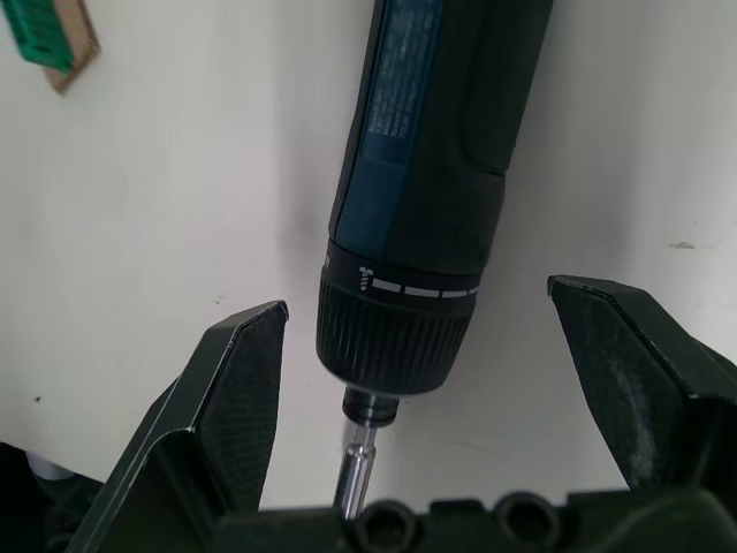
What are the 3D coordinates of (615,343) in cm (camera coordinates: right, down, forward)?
(4.1, 1.2, 7.5)

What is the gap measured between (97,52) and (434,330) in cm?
15.4

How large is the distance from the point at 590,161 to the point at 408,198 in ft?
0.166

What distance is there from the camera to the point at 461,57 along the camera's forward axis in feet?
0.281

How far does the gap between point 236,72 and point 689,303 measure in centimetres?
14.2

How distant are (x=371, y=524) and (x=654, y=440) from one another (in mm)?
43

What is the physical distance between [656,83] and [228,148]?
0.396 feet

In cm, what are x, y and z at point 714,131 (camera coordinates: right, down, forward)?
(7.9, -3.3, 10.1)

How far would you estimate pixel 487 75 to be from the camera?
0.088 m

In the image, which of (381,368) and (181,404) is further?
(381,368)

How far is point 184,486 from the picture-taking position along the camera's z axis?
62 millimetres

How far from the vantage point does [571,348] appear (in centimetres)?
9.6

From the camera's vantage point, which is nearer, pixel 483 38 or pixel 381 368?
pixel 483 38

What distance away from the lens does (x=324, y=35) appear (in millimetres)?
129

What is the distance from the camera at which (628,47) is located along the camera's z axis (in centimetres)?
10.3

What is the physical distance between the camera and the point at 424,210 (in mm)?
94

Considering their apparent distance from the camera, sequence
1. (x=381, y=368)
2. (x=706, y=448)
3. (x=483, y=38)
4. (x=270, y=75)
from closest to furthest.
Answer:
(x=706, y=448), (x=483, y=38), (x=381, y=368), (x=270, y=75)

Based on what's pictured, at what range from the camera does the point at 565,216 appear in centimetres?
11.3

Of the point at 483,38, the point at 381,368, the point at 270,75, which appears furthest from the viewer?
the point at 270,75

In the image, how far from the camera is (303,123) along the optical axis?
0.448ft

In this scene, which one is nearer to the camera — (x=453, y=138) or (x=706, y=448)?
(x=706, y=448)

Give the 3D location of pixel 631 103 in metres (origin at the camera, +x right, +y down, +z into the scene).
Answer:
(0.062, -0.041, 0.105)

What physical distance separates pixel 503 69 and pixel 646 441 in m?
0.071
